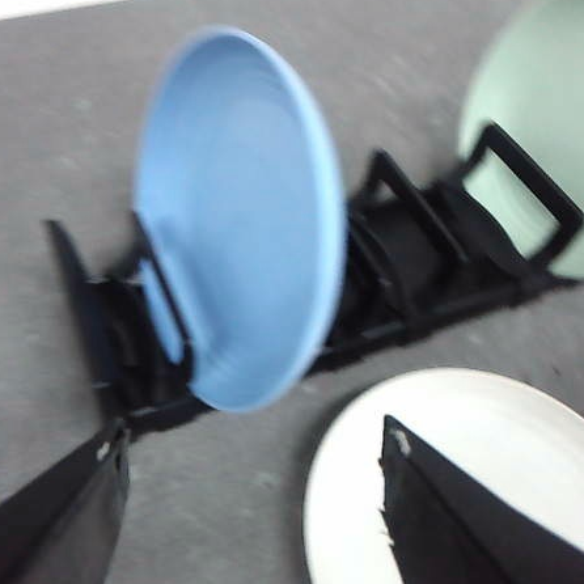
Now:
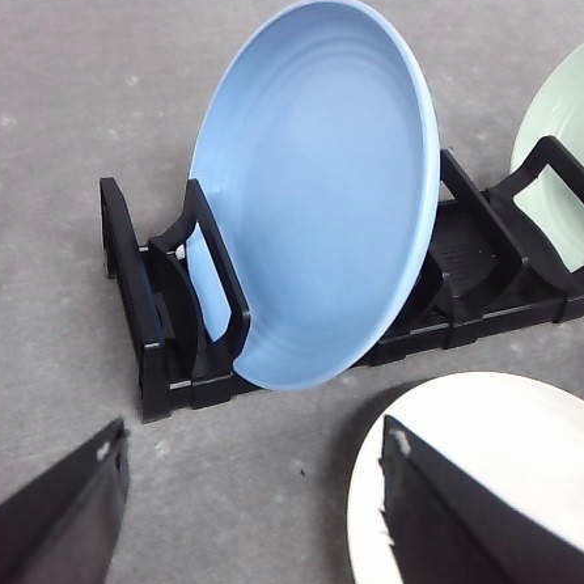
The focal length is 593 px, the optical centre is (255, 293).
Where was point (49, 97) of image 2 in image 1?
[4, 131]
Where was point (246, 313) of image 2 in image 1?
[192, 339]
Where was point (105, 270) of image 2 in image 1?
[67, 304]
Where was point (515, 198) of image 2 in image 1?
[466, 186]
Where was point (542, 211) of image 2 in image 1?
[493, 198]
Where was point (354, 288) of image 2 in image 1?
[289, 311]
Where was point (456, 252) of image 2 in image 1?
[404, 250]
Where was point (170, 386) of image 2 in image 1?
[134, 413]
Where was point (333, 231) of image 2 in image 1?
[268, 255]
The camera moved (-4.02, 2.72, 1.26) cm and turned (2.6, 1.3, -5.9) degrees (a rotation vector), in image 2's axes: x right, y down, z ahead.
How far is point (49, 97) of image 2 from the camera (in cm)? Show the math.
Match in image 1: (4, 131)
Lens distortion: small
Without the rotation = (4, 131) rotated by (-2.6, -1.3, 5.9) degrees = (8, 133)
Disparity in x = 8 − 49 = -41 px
Pixels from centre = 8 − 255 = -247 px
Depth = (focal length × move right − pixels from centre × move ahead) ÷ disparity = (593 × (-4.02) − (-247) × 1.26) ÷ (-41) = (-2383.86 − (-311.22)) ÷ (-41) = -2072.64 ÷ (-41) = 50.6 cm
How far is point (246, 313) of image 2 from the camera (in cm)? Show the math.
Match in image 1: (192, 339)
Lens distortion: small
Without the rotation = (192, 339) rotated by (-2.6, -1.3, 5.9) degrees = (172, 359)
Disparity in x = 172 − 246 = -74 px
Pixels from centre = 172 − 255 = -83 px
Depth = (focal length × move right − pixels from centre × move ahead) ÷ disparity = (593 × (-4.02) − (-83) × 1.26) ÷ (-74) = (-2383.86 − (-104.58)) ÷ (-74) = -2279.28 ÷ (-74) = 30.8 cm
